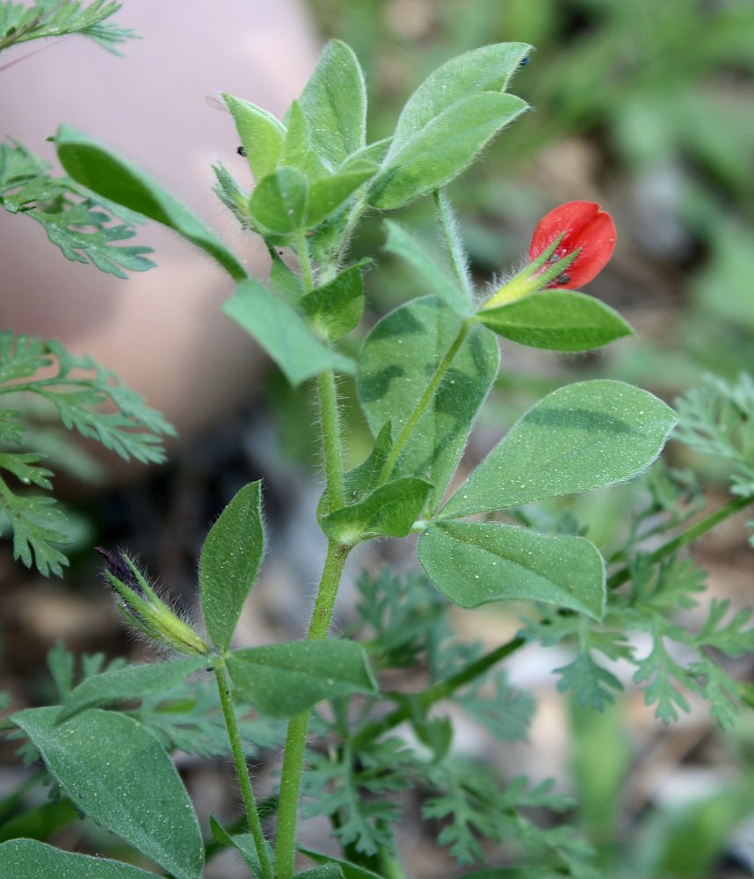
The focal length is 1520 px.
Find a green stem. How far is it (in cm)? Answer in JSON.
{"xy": [423, 403], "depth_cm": 20.5}
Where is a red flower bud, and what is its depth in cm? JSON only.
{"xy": [576, 237], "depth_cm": 21.1}
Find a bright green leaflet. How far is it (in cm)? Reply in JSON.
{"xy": [569, 446], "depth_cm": 21.9}
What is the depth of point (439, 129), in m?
0.202
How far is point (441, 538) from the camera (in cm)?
21.2
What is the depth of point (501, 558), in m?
0.203
